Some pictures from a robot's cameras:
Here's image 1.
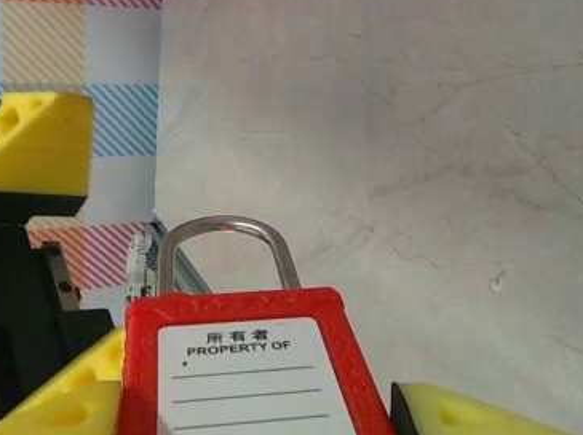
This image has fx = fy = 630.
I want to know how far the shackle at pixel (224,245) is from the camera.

53.6 cm.

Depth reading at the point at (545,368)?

24.2 cm.

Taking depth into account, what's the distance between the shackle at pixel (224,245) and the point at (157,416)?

45.1 cm.

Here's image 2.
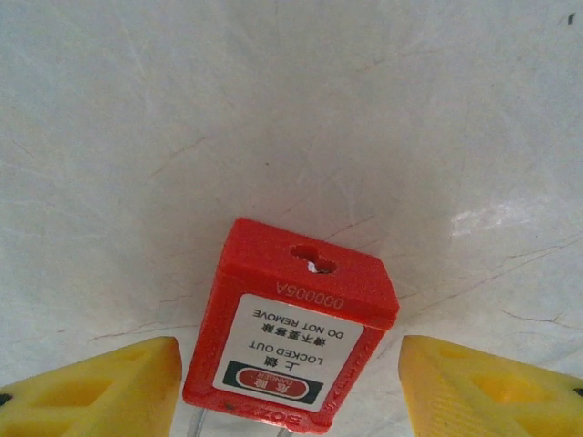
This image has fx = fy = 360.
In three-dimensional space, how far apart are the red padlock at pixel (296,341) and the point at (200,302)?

3.4 cm.

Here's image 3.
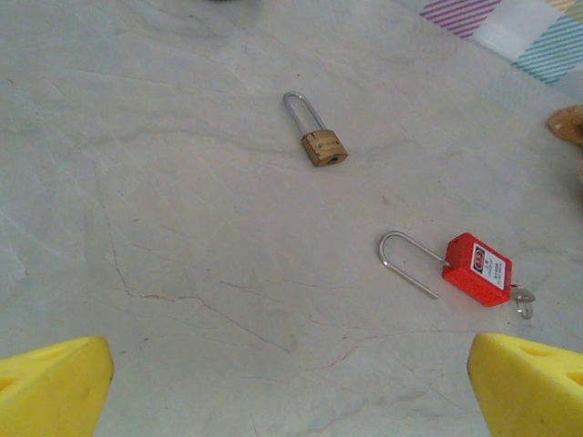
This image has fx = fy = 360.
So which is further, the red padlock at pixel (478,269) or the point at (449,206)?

The point at (449,206).

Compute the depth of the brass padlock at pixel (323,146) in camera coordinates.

27.5 cm.

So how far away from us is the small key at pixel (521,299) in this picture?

28.1 cm.

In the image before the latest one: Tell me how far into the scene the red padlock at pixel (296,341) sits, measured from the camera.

7.7 cm.

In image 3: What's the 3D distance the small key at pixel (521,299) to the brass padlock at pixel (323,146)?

19.8 cm.

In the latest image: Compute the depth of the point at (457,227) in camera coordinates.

30.8 cm.

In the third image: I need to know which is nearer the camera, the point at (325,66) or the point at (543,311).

The point at (543,311).

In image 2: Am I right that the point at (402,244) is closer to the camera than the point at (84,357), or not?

Yes.

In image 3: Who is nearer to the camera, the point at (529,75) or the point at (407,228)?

The point at (407,228).

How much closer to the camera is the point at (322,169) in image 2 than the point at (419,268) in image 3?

18.7 cm.

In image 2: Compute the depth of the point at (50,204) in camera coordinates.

8.7 cm.

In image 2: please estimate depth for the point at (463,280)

9.3 cm.

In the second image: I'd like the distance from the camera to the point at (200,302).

9.9 cm.

